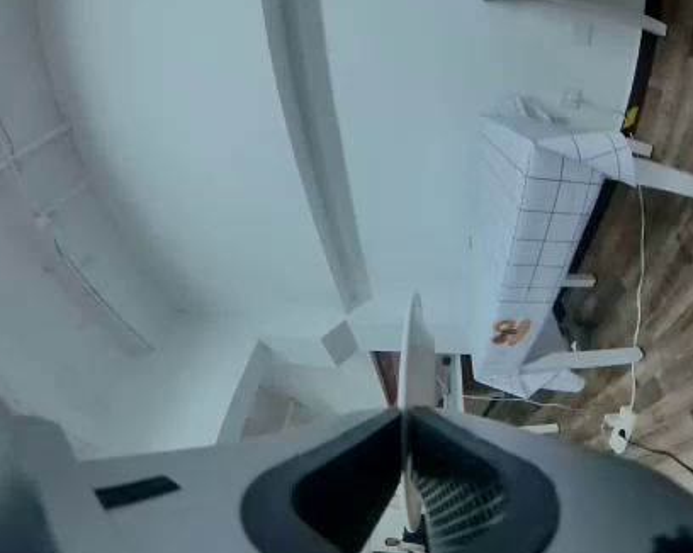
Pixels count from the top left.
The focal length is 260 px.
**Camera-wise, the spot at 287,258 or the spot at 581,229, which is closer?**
the spot at 581,229

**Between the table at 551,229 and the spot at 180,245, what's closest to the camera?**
the table at 551,229

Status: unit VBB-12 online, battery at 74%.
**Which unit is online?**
Unit VBB-12

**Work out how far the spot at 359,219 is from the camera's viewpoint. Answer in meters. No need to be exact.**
1.2 meters

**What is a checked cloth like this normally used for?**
It is used to cover and protect a table.

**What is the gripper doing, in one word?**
Holding

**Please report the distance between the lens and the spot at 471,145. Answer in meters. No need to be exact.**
0.8 meters

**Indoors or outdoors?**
Indoors

